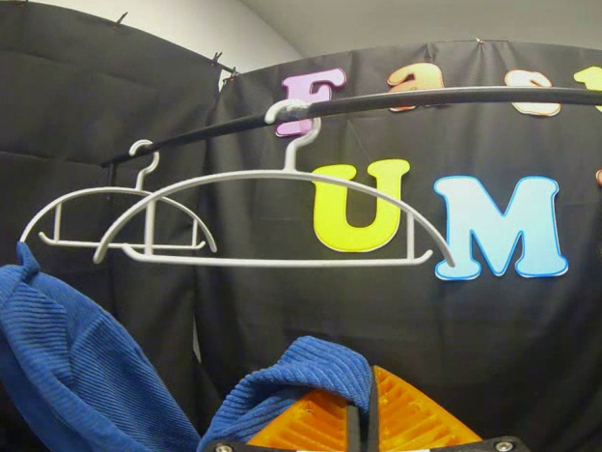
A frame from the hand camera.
what depth is point (432, 26) at
Give it in centimeters. 202
In this image, is point (425, 380) over 100 centimeters away from the camera? (yes/no) no
How big is the depth gap between point (283, 326) and point (522, 254) in centimeters? 27
Compared with point (298, 49), is point (546, 249) farther from the camera? (yes/no) no
depth of point (425, 57)
Give it in centimeters. 89
How far are point (298, 49) and point (283, 326) from each other in centimeters? 309
